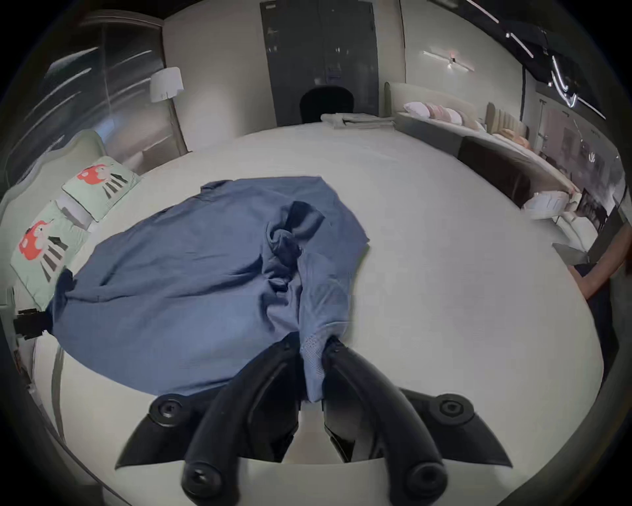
Q1. Need the farther of the point at (283, 283) and the point at (150, 257) from the camera.
A1. That's the point at (150, 257).

Q2. Let me know the depth of the point at (175, 156).
A2. 172.8cm.

Q3. What depth would a depth sensor at the camera report for the point at (449, 193)?
A3. Roughly 28.0cm.

Q4. The point at (384, 251) or the point at (249, 124): which one is nearer the camera?
A4. The point at (384, 251) is nearer the lens.

Q5. How far back from the lens is the point at (293, 91)?
A5. 181.0cm, roughly.

Q6. What's the distance between the point at (249, 124) and the point at (150, 257)?
A6. roughly 257.6cm

